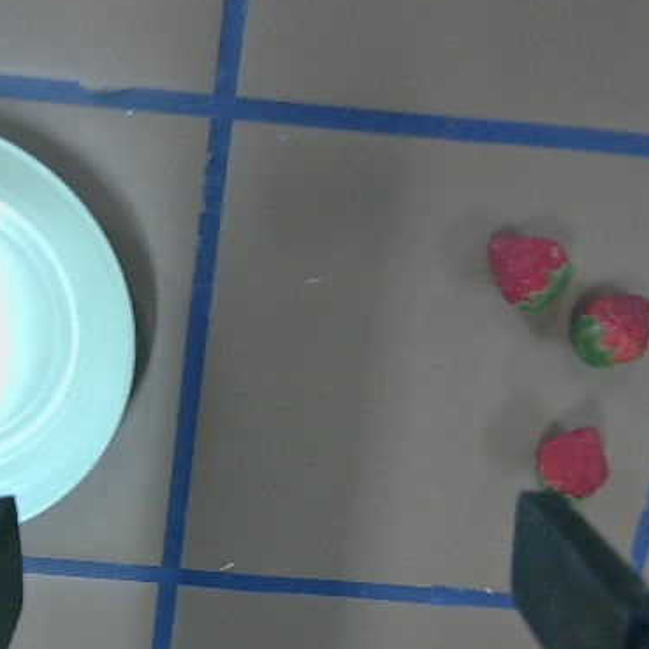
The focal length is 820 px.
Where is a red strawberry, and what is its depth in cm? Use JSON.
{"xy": [533, 269], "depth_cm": 35.0}
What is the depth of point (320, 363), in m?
0.391
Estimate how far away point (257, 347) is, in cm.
38.9
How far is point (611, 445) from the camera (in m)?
0.404
